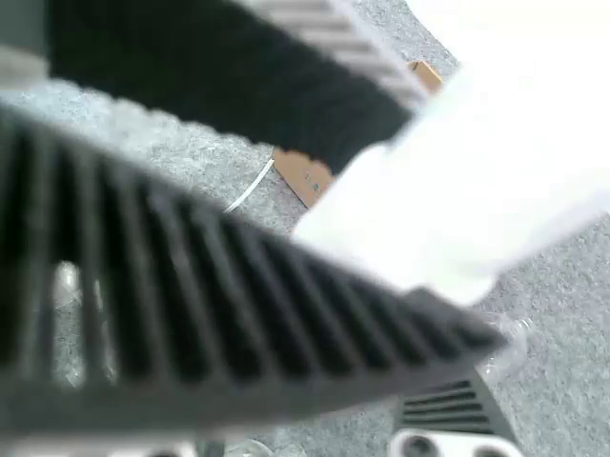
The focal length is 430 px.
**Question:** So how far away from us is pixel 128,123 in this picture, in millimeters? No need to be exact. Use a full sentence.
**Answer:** From the viewpoint of this photo, pixel 128,123 is 308 millimetres away.

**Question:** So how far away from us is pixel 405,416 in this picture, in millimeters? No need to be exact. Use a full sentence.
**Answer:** From the viewpoint of this photo, pixel 405,416 is 85 millimetres away.

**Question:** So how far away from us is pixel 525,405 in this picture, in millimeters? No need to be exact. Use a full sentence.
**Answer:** From the viewpoint of this photo, pixel 525,405 is 293 millimetres away.

